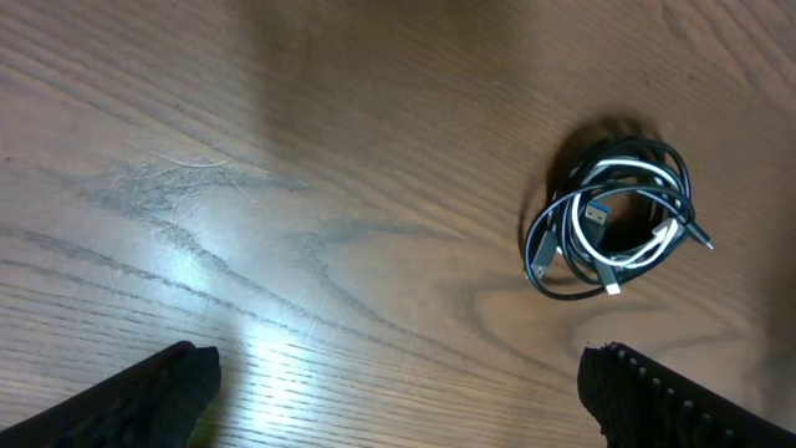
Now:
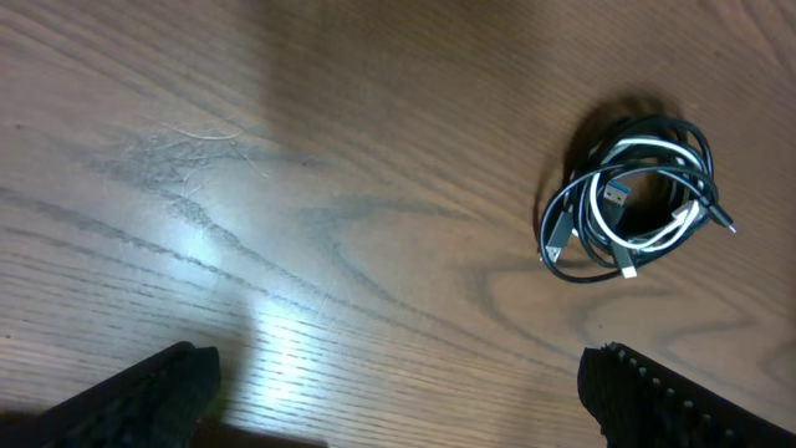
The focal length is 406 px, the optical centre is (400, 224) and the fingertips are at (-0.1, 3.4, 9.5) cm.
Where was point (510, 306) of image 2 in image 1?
[498, 324]
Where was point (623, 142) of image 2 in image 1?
[603, 163]
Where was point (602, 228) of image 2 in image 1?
[585, 246]
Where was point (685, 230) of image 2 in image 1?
[666, 247]
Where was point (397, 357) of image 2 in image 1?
[387, 378]
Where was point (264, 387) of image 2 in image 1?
[254, 411]
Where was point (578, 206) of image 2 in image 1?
[561, 226]
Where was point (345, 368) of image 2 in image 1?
[335, 390]
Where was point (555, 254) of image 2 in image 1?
[540, 272]
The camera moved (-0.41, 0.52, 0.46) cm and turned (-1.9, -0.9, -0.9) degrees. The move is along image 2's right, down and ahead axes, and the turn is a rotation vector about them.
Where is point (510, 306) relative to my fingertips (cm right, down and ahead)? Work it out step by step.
In image 1: (498, 324)
Lens distortion: small
Without the rotation = (498, 324) rotated by (1.9, 0.9, 0.9) degrees = (503, 312)
Parallax in x = 503 - 510 = -7 px, too small to triangulate
Depth ≈ 29.1 cm
Right of the camera = (x - centre x) × depth / focal length = (510 - 400) × 29.1 / 406 = 7.9 cm
Down from the camera = (y - centre y) × depth / focal length = (306 - 224) × 29.1 / 406 = 5.9 cm
From the fingertips = (right, down, depth) - fingertips = (7.9, 5.9, 29.1) - (-0.1, 3.4, 9.5) = (8.0, 2.5, 19.6) cm
Between the fingers? no
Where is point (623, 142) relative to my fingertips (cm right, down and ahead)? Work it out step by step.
In image 1: (603, 163)
Lens distortion: small, but the point shifts too little to triangulate reliably
Depth ≈ 24.1 cm
Right of the camera ≈ 13.4 cm
Down from the camera ≈ -4.9 cm
From the fingertips = (right, down, depth) - fingertips = (13.4, -4.9, 24.1) - (-0.1, 3.4, 9.5) = (13.5, -8.3, 14.6) cm
Between the fingers? no
